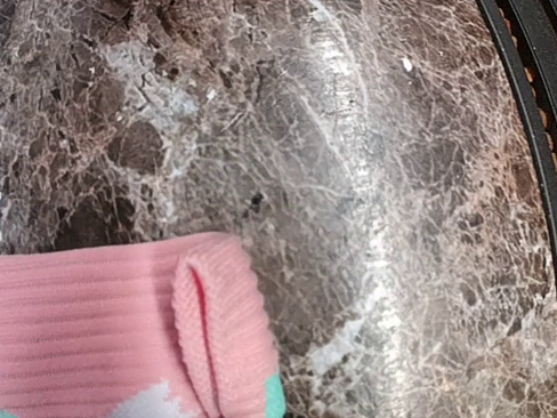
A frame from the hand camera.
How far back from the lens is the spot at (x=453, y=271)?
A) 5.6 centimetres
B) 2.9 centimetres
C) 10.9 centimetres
C)
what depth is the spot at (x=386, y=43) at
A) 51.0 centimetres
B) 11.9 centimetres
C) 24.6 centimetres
B)
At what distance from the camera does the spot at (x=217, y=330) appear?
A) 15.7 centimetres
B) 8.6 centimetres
B)
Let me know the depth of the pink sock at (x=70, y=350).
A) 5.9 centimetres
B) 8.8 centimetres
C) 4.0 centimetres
B)
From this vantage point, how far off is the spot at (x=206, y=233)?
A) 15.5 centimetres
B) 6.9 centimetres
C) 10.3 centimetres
C)
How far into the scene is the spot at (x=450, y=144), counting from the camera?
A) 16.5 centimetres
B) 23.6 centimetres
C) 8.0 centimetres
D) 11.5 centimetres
D)
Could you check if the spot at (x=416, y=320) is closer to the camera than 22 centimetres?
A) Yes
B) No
A)
